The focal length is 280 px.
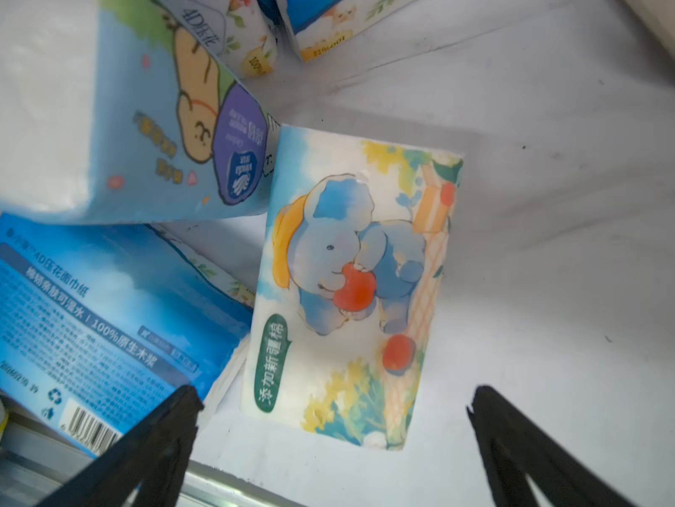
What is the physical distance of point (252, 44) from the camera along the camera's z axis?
0.507 ft

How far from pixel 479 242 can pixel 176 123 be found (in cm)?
17.5

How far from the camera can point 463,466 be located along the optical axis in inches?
7.74

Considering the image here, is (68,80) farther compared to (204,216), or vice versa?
(204,216)

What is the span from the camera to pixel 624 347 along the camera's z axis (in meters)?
0.18

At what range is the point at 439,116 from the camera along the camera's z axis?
18.0cm

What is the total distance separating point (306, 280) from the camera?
133mm

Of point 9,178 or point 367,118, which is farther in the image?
point 367,118

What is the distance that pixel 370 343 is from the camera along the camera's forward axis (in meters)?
0.13

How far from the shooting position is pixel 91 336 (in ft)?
0.43

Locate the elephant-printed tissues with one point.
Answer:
[354, 286]

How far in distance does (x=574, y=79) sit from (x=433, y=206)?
13.7 cm

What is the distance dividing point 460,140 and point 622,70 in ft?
0.33

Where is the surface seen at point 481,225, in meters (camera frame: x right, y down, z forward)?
(0.092, -0.017, 0.182)

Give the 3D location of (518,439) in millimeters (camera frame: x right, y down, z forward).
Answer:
(47, 45, 77)

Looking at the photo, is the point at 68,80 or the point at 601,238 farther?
the point at 601,238

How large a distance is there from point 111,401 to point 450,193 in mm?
181

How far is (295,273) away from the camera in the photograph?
133 mm
